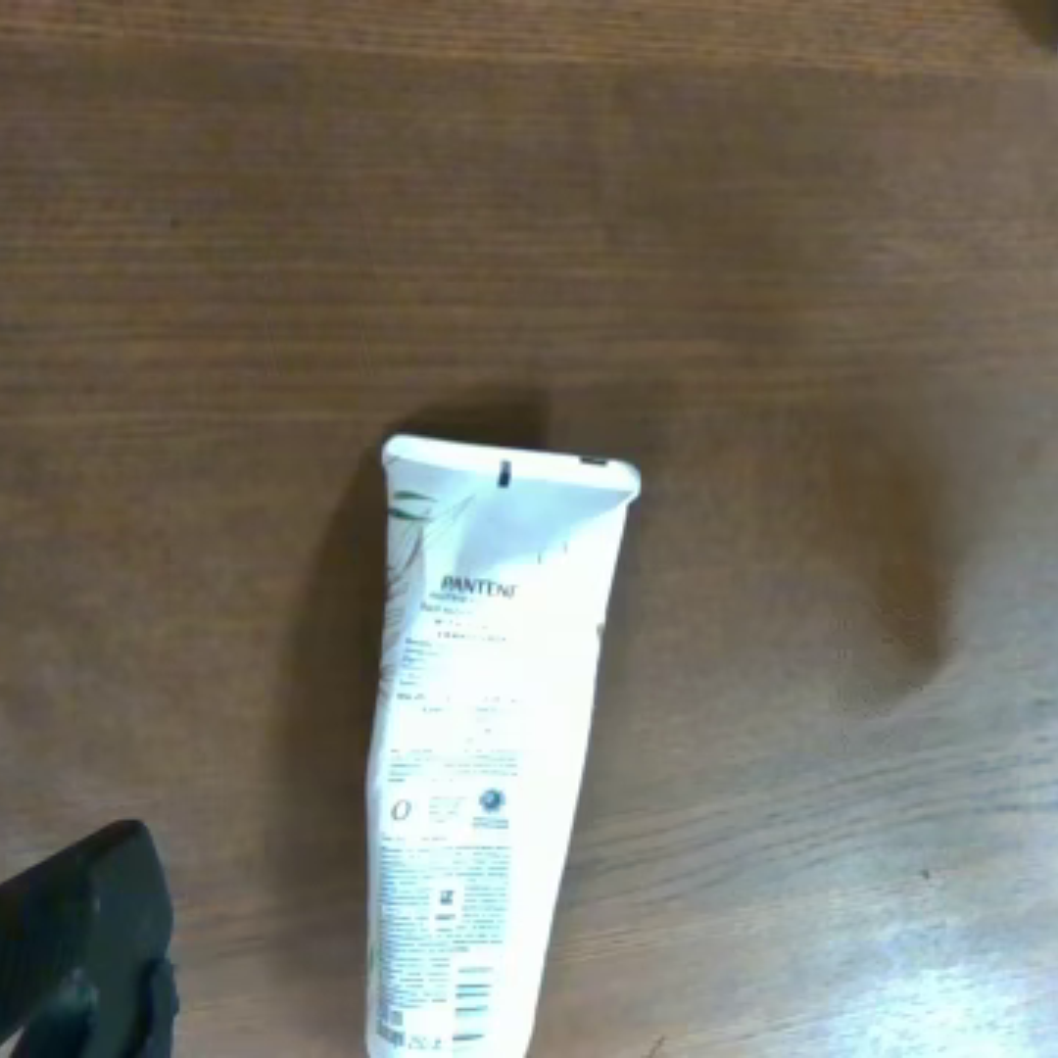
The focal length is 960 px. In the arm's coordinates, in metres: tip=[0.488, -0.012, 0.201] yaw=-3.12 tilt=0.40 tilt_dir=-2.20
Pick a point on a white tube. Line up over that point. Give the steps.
White tube: pixel (506, 515)
Going straight down, the gripper lands at: (478, 565)
Gap right in the image ≈ 0.008 m
Gap up in the image ≈ 0.014 m
Image right, in the arm's axes = (cos(yaw), sin(yaw)) = (cos(-3.12), sin(-3.12)) = (-1.000, -0.022)
Image up, in the arm's axes = (-sin(yaw), cos(yaw)) = (0.022, -1.000)
Move = gap right · image right + gap up · image up = 0.008 · (-1.000, -0.022) + 0.014 · (0.022, -1.000) = (-0.008, -0.014) m
Goal = tip + move = (0.488, -0.012) + (-0.008, -0.014) = (0.480, -0.026) m
Distance to move = √((-0.008)² + (-0.014)²) = 0.016 m
Lined up before the move (within 0.02 m)? 0.016 < 0.02, so yes
